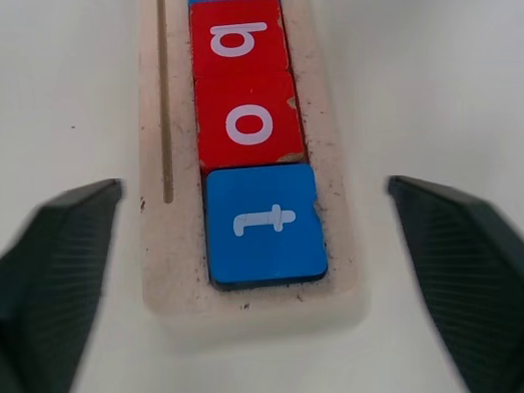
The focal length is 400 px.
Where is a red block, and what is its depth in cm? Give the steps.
Position in the image: (237, 33)
Edge pixels: (192, 41), (284, 33)
Size in pixels = √((284 − 192)² + (41 − 33)²) = 92 px
Actual size ≈ 3.2 cm
Depth = focal length × actual size ÷ size in pixels = 400 × 3.2 ÷ 92 = 13.9 cm
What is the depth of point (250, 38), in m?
0.134
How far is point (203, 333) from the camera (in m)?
0.104
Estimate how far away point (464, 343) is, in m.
0.071
